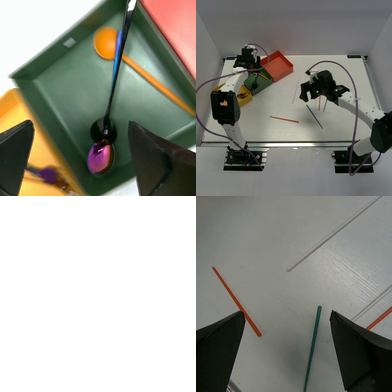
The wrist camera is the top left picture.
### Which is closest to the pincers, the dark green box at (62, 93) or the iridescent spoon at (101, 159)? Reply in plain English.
It's the iridescent spoon.

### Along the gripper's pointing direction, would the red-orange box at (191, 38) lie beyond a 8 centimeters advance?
yes

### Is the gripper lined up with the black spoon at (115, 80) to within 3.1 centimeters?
no

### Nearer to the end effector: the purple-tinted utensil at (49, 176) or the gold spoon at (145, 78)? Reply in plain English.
The gold spoon.

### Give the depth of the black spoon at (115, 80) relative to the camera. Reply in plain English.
Estimated at 26.4 centimeters.

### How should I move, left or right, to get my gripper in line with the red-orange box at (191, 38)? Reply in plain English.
right

